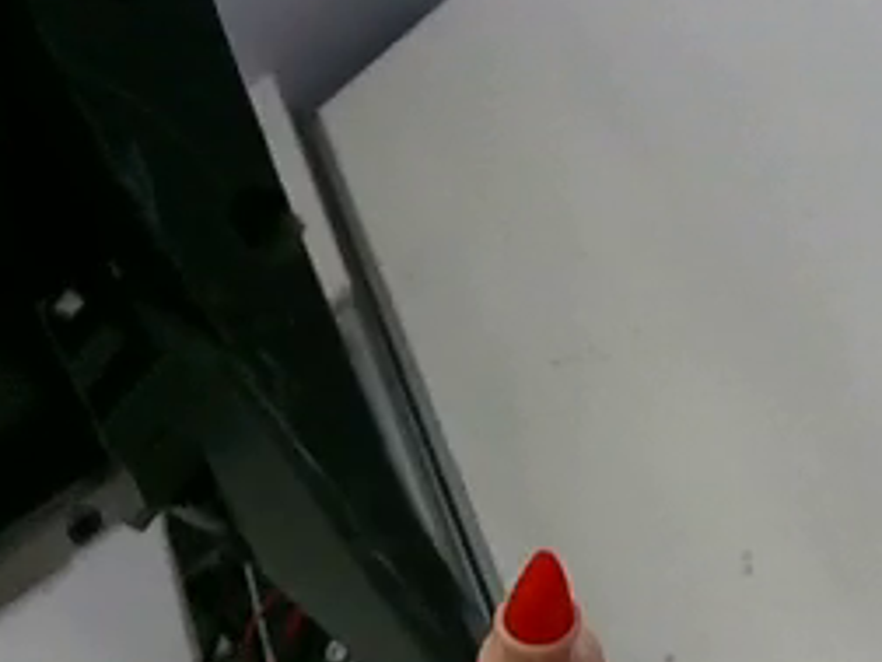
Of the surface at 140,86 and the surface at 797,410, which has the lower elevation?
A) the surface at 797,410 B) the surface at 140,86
A) the surface at 797,410
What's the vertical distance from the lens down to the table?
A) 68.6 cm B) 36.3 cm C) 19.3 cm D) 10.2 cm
B) 36.3 cm
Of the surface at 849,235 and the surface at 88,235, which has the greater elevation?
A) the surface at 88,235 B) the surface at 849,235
A) the surface at 88,235
